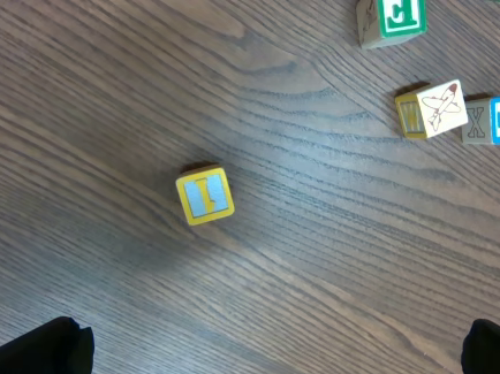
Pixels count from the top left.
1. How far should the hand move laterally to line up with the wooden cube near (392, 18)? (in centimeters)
8 centimeters to the right
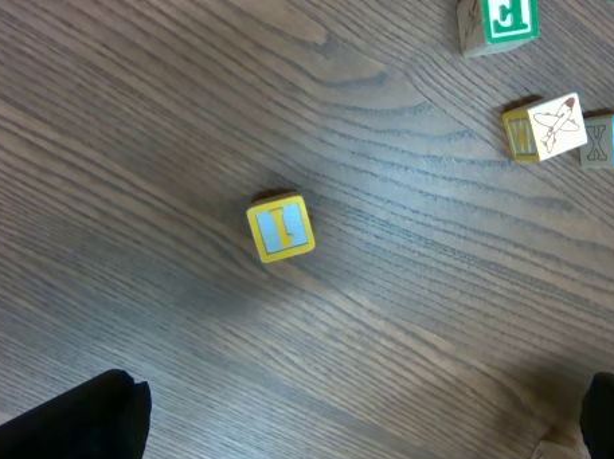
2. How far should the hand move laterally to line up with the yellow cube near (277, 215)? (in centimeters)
4 centimeters to the left
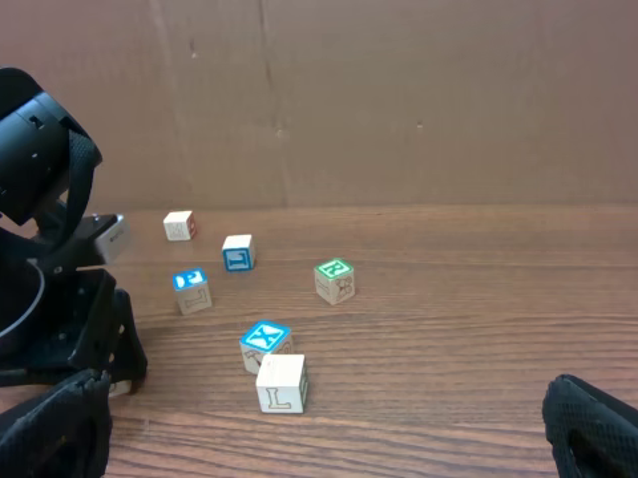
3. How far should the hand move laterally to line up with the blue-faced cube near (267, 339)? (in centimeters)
6 centimeters to the left
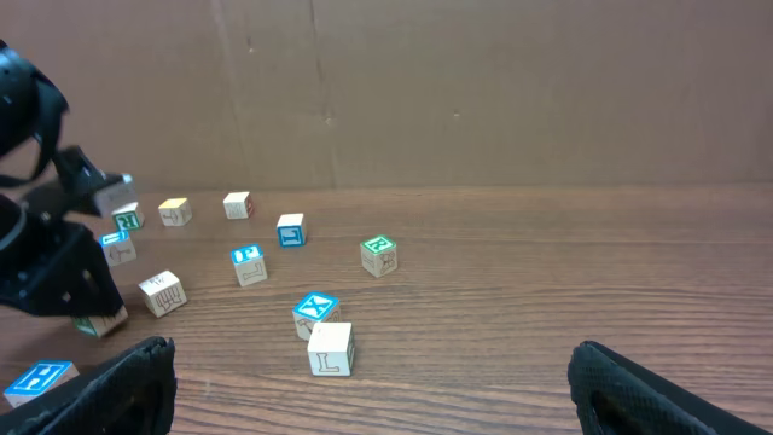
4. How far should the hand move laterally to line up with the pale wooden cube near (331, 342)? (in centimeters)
4 centimeters to the left
